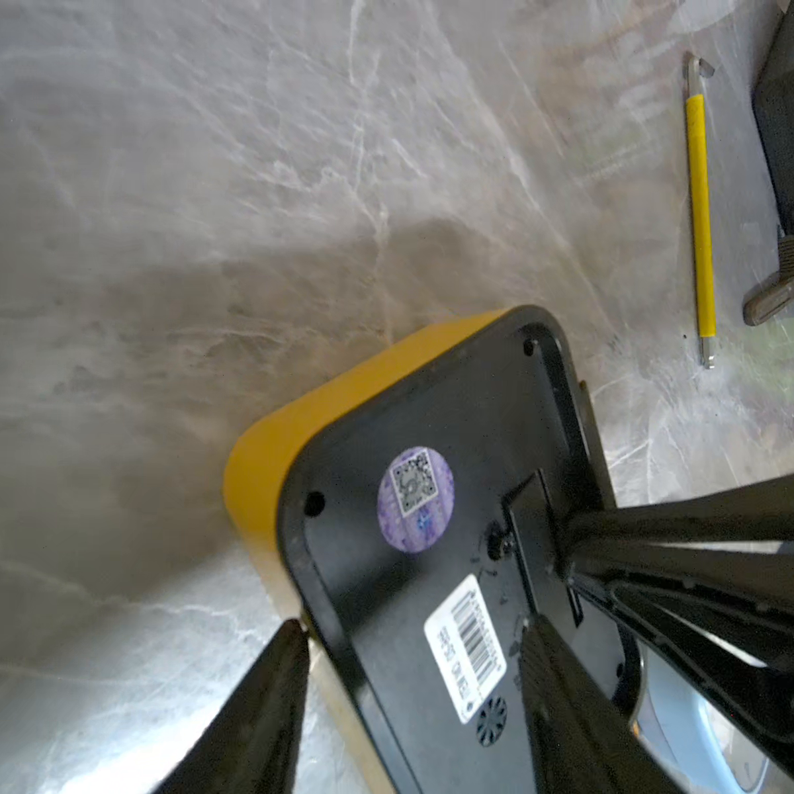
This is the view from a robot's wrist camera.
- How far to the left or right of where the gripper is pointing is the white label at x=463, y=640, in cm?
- 1.3 cm to the right
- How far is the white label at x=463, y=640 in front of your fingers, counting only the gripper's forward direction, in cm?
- 1.3 cm
